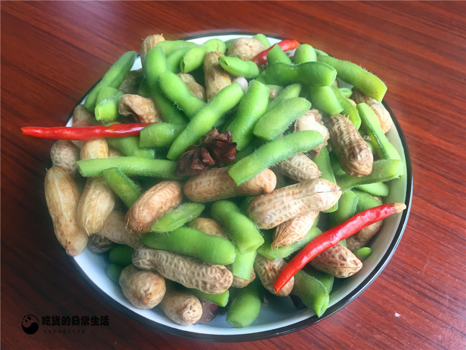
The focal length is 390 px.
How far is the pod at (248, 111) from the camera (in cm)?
19.7
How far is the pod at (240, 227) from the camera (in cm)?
16.6
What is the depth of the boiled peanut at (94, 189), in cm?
18.6
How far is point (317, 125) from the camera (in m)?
0.190
